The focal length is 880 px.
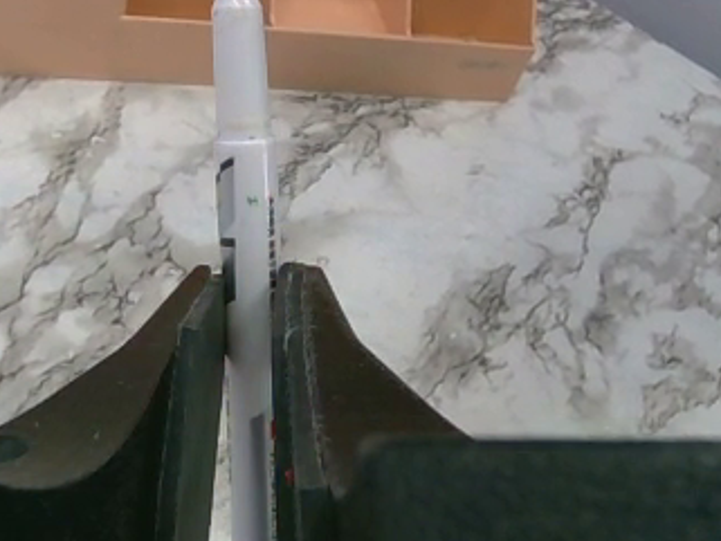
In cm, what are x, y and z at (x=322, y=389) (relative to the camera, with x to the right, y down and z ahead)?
(-0.4, 1.2, 9.3)

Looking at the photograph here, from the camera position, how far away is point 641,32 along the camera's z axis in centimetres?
65.5

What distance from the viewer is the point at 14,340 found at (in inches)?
13.57

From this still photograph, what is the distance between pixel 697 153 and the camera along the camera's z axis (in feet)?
1.879

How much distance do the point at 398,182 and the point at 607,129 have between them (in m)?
0.168

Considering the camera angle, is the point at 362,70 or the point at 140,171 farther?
the point at 362,70

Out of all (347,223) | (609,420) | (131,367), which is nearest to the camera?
(131,367)

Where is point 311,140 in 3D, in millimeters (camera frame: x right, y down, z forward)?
(-27, -71, 472)

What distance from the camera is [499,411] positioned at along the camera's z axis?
1.302ft

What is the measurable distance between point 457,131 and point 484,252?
3.62 inches

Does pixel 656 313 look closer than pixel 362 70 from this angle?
Yes

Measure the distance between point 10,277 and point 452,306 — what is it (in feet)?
0.661

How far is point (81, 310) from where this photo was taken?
36.3 centimetres

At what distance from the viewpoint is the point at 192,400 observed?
0.327 feet

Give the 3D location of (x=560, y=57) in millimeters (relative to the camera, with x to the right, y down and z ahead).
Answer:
(135, -146, 599)

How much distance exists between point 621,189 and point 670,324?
0.315 feet

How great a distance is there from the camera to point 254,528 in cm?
15.1

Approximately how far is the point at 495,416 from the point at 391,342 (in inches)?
2.14

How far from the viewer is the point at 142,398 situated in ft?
0.288

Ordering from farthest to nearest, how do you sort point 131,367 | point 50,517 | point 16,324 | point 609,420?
point 609,420
point 16,324
point 131,367
point 50,517

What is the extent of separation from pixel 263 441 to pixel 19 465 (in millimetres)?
79

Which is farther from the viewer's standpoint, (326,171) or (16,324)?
(326,171)

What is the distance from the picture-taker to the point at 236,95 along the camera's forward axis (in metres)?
0.134
